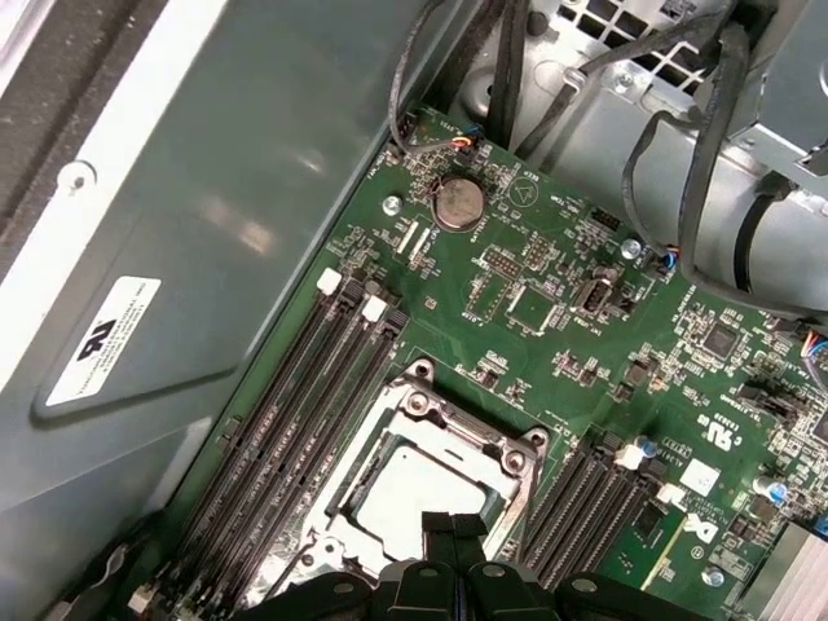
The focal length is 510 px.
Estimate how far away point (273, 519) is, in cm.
21.5
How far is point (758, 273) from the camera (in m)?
0.22
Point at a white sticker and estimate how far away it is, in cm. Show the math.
Pixel: (119, 316)
Endpoints: (69, 400), (140, 279)
Apparent size = √((140 − 69)² + (400 − 279)²) = 140 px
Real size ≈ 3.0 cm
Distance from the camera = focal length × real size ÷ apparent size = 510 × 3.0 ÷ 140 = 10.9 cm
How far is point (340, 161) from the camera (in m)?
0.19
